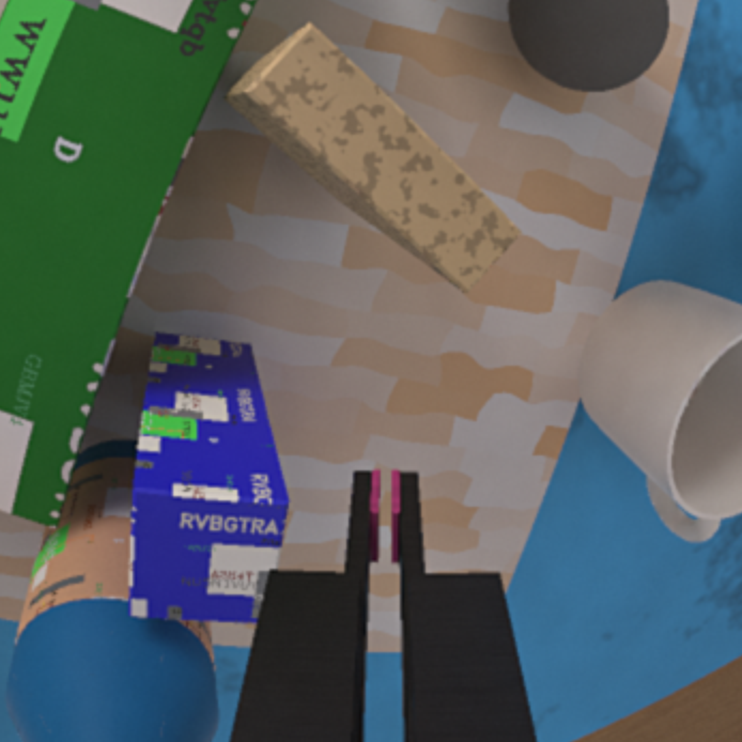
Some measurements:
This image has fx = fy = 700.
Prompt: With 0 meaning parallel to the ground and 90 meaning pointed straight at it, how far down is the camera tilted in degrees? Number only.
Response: 64

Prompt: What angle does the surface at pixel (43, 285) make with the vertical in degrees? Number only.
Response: 90

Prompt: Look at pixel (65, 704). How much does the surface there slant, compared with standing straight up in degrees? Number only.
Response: 29

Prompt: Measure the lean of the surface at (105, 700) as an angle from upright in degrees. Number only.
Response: 29

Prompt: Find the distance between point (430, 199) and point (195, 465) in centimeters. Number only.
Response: 8.6

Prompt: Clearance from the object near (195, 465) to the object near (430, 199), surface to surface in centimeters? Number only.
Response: 6.1

